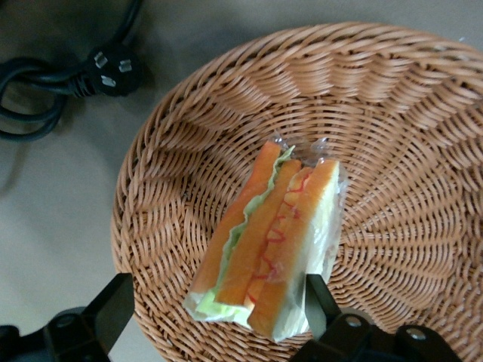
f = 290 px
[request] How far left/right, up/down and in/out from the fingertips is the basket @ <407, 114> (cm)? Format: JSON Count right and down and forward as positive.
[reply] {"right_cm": 12, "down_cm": -9, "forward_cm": 5}
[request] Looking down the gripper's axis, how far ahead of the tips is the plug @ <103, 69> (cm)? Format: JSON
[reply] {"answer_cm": 6}
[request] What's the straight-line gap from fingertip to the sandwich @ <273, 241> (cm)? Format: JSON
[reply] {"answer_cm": 4}
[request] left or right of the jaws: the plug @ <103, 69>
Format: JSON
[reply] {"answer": "left"}
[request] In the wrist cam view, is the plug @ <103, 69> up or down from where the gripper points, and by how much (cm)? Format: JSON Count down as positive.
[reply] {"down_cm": -12}
